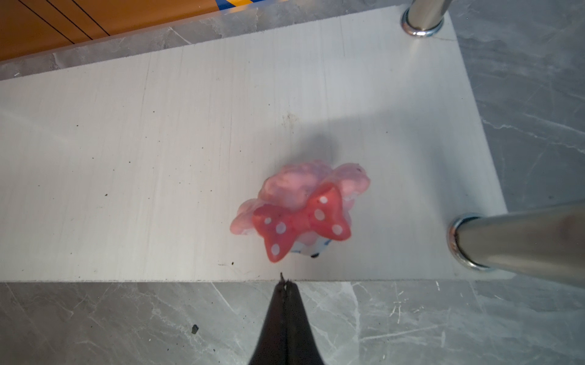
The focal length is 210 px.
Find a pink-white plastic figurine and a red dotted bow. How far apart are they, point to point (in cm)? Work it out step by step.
Pink-white plastic figurine: at (297, 213), depth ≈ 8.3 cm
Red dotted bow: at (279, 224), depth ≈ 8.1 cm
Offset across the image ≈ 0.8 cm
Depth offset = 8.3 − 8.1 = 0.2 cm
Total distance = √(offset across the image² + depth offset²) = √(0.8² + 0.2²) = 0.8 cm
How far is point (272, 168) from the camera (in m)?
0.155
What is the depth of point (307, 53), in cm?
17.4
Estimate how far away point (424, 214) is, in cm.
13.0
